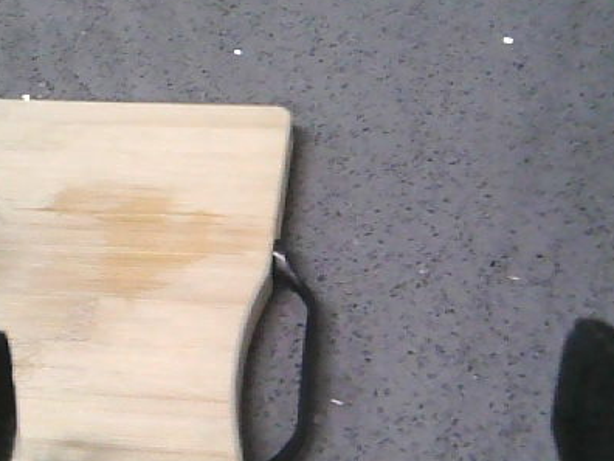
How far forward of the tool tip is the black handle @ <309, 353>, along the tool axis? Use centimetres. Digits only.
15.1

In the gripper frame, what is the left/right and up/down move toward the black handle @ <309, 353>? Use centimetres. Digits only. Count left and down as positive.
-0.7, 9.7

